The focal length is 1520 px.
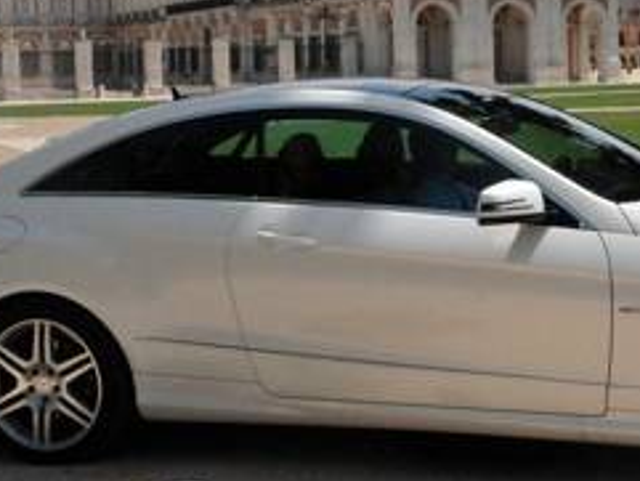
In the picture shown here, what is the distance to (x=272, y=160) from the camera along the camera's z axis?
570 cm

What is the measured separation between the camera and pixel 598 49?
7814cm

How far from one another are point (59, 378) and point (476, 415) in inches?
62.4

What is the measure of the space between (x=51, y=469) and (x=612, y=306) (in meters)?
2.16

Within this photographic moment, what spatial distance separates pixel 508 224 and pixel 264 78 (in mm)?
73902

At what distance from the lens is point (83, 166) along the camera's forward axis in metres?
5.95

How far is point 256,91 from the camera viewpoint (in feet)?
19.5

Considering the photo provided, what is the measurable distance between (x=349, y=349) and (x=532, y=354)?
664 mm

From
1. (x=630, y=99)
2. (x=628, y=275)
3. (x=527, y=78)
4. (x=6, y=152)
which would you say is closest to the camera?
(x=628, y=275)

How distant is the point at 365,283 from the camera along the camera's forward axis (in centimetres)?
532

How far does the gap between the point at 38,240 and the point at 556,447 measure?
2071 millimetres

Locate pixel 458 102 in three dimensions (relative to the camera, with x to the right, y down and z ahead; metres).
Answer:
(0.52, -0.53, 5.78)

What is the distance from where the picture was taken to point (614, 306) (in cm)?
497

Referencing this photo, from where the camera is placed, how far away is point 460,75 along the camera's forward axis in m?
76.5

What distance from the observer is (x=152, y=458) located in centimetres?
584

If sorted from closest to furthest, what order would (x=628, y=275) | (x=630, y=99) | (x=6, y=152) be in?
1. (x=628, y=275)
2. (x=6, y=152)
3. (x=630, y=99)

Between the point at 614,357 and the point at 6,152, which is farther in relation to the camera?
the point at 6,152

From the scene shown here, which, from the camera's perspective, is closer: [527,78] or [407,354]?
[407,354]

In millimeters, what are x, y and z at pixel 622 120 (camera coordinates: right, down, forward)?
(5974, -2345, 29617)

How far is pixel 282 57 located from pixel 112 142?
64877 mm

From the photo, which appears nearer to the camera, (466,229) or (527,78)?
(466,229)

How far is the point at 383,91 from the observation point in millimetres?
5730

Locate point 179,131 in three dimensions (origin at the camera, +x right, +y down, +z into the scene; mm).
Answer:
(-530, -416, 5865)
